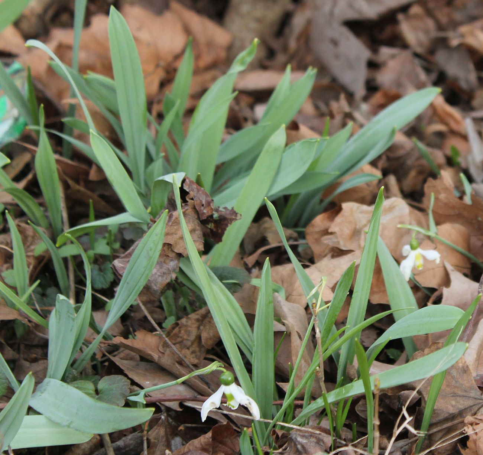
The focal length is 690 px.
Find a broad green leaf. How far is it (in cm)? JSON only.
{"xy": [213, 302], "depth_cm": 38.5}
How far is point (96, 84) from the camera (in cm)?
51.1
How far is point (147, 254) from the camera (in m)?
0.40
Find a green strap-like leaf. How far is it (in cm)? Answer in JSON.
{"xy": [129, 93], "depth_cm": 48.1}
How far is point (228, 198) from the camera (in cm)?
48.9
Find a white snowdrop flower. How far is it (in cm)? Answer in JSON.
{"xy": [231, 396], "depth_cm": 35.8}
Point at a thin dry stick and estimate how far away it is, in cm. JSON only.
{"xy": [68, 262], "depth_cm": 49.1}
